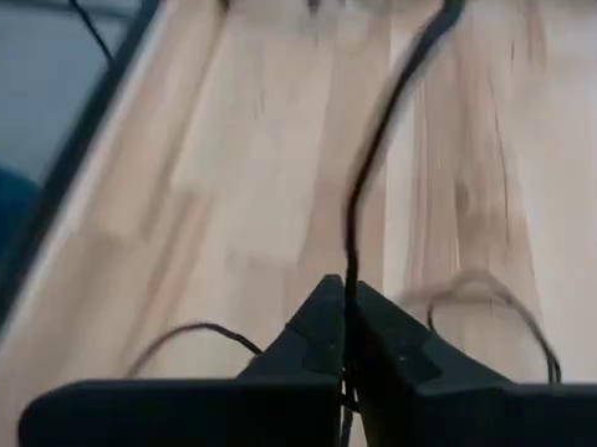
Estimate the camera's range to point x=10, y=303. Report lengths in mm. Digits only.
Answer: 204
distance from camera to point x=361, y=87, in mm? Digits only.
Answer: 290
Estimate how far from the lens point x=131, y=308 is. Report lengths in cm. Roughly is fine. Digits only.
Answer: 21
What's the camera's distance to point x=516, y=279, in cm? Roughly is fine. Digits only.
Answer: 22
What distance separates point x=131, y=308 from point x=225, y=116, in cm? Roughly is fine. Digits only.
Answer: 14
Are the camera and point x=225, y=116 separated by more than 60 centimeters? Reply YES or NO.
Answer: NO
